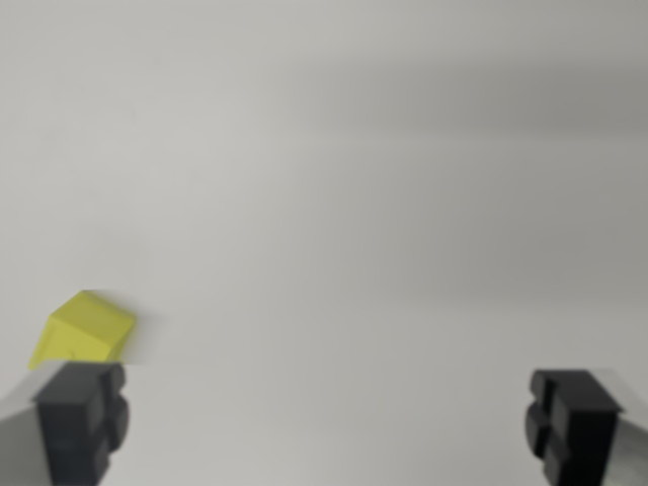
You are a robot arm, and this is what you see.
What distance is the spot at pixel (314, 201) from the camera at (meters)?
About 0.433 m
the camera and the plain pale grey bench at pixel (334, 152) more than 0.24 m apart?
Yes
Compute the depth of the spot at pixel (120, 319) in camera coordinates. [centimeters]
About 45.1 cm
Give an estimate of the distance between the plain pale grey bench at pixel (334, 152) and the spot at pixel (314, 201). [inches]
About 1.8 in
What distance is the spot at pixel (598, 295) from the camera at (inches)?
About 17.7 in
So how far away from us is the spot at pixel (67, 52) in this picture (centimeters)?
About 40.5 cm
